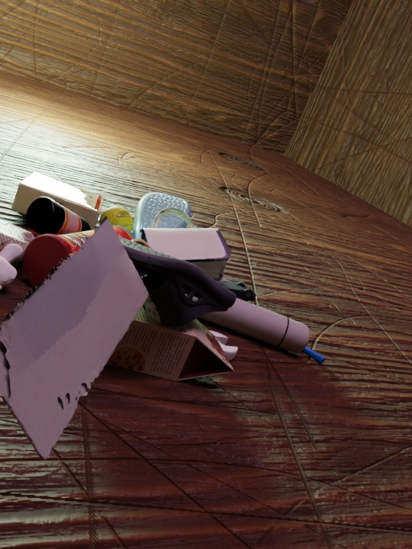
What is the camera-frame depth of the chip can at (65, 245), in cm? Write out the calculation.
Edges: (25, 278), (123, 229)
True size across the view ≈ 17.2 cm
Size in pixels = √((123 - 25)² + (278 - 229)²) = 110 px
Focal length ≈ 700 px
Distance from the camera = focal length · true size / size in pixels = 700 · 17.2 / 110 = 109.5 cm
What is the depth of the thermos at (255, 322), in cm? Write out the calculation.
Edges: (204, 314), (303, 350)
True size across the view ≈ 17.3 cm
Size in pixels = √((303 - 204)² + (350 - 314)²) = 105 px
Distance from the camera = focal length · true size / size in pixels = 700 · 17.3 / 105 = 115.3 cm
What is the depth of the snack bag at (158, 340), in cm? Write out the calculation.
Edges: (129, 326), (231, 371)
True size across the view ≈ 14.9 cm
Size in pixels = √((231 - 129)² + (371 - 326)²) = 111 px
Distance from the camera = focal length · true size / size in pixels = 700 · 14.9 / 111 = 94.0 cm
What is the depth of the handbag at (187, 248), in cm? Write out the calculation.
Edges: (141, 230), (224, 271)
True size across the view ≈ 16.9 cm
Size in pixels = √((224 - 141)² + (271 - 230)²) = 93 px
Distance from the camera = focal length · true size / size in pixels = 700 · 16.9 / 93 = 127.2 cm
